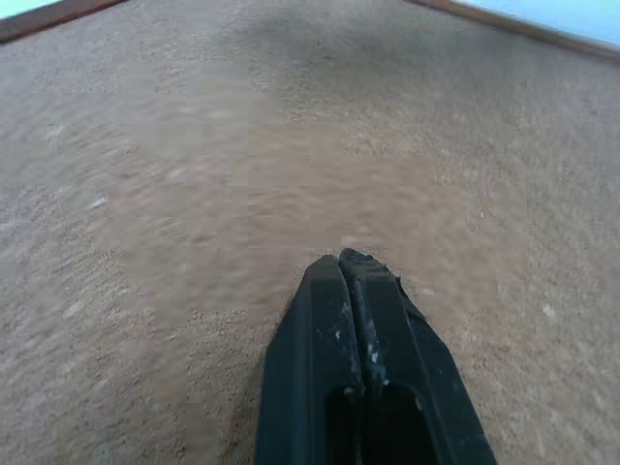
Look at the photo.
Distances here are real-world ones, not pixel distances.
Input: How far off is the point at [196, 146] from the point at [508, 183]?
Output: approximately 0.113 metres
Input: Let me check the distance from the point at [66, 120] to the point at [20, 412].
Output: approximately 0.105 metres
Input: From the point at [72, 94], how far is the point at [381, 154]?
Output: approximately 0.125 metres
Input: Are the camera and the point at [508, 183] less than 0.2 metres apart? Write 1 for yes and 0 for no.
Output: 1
